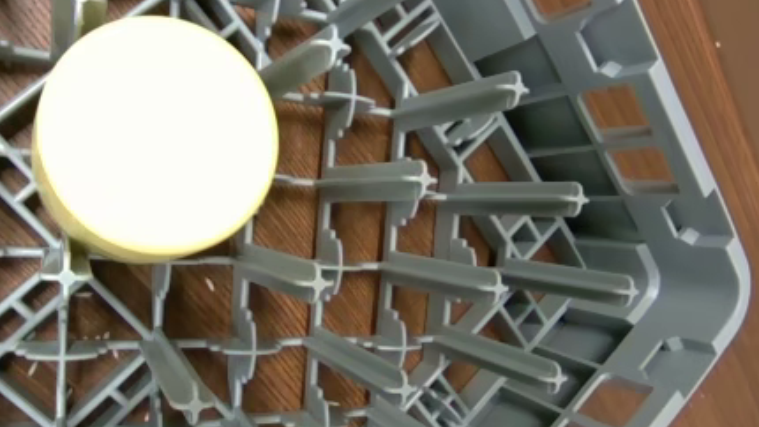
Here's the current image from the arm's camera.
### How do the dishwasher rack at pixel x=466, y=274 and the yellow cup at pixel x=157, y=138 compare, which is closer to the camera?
the yellow cup

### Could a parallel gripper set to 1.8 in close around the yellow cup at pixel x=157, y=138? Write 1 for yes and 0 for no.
0

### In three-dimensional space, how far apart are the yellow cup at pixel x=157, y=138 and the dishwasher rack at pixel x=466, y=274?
5.3 in

